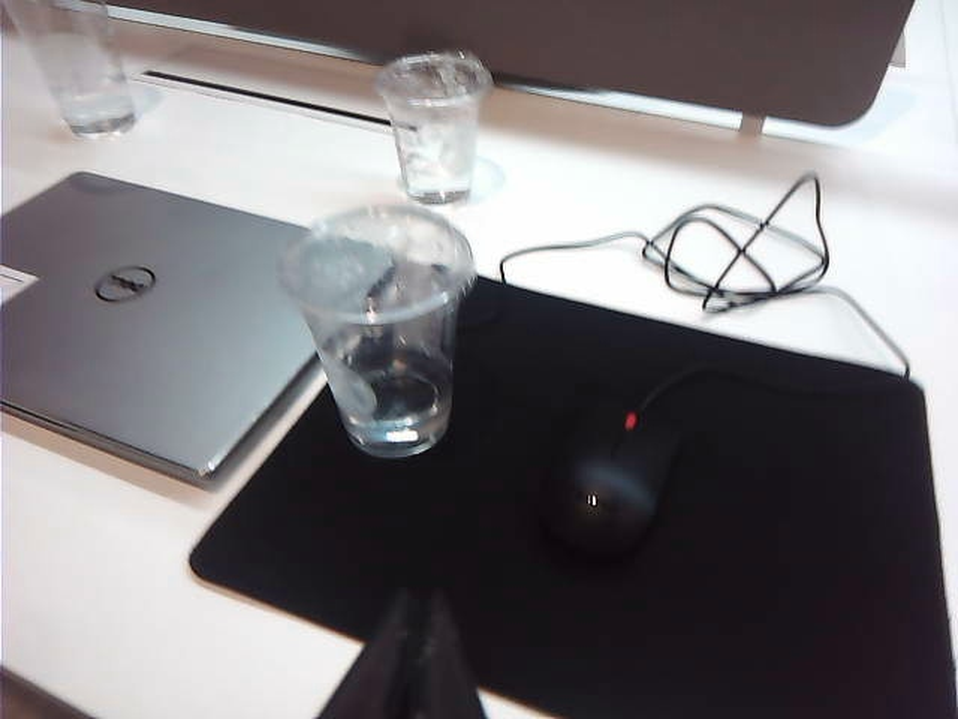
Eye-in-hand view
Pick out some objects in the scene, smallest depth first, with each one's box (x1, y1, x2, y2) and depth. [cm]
clear plastic cup: [280, 207, 476, 457]; 32.2 cm
black mouse pad: [190, 280, 955, 719]; 34.9 cm
black computer mouse: [539, 406, 680, 556]; 35.0 cm
gray Dell laptop: [0, 174, 317, 484]; 45.9 cm
clear plastic cup: [376, 51, 491, 204]; 52.5 cm
clear plastic cup: [1, 0, 136, 138]; 63.6 cm

